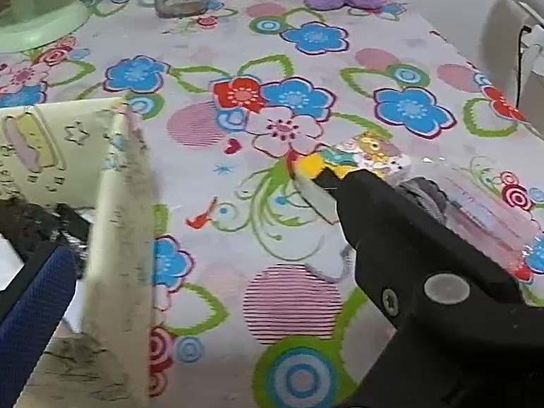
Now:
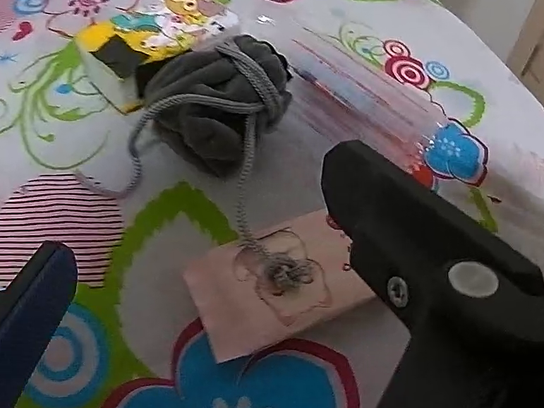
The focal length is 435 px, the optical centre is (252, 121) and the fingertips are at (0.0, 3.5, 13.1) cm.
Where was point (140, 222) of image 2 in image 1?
[353, 299]
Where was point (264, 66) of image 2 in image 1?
[435, 200]
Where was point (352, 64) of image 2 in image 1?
[482, 194]
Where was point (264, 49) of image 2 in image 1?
[433, 188]
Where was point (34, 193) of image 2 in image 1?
[273, 276]
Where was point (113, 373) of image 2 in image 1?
[340, 392]
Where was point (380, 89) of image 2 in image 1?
[500, 213]
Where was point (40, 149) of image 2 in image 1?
[272, 245]
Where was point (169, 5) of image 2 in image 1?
[360, 145]
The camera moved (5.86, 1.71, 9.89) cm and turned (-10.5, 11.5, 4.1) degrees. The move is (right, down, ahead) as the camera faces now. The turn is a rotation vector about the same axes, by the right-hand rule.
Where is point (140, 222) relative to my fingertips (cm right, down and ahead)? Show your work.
Match in image 1: (353, 299)
Lens distortion: too large to triangulate
Estimated depth ≈ 16.3 cm
Right of the camera ≈ -4.4 cm
Down from the camera ≈ 3.9 cm
From the fingertips = (right, down, depth) − fingertips = (-4.4, 3.9, 16.3) − (0.0, 3.5, 13.1) = (-4.4, 0.4, 3.2) cm
Is that point where the fingertips would close? no
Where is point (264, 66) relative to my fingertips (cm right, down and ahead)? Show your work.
Match in image 1: (435, 200)
Lens distortion: too large to triangulate
Estimated depth ≈ 17.9 cm
Right of the camera = (x − centre x) × depth ÷ focal length = (264 − 252) × 17.9 ÷ 435 = 0.5 cm
Down from the camera = (y − centre y) × depth ÷ focal length = (66 − 121) × 17.9 ÷ 435 = -2.3 cm
From the fingertips = (right, down, depth) − fingertips = (0.5, -2.3, 17.9) − (0.0, 3.5, 13.1) = (0.5, -5.8, 4.8) cm
Is that point where the fingertips would close? no
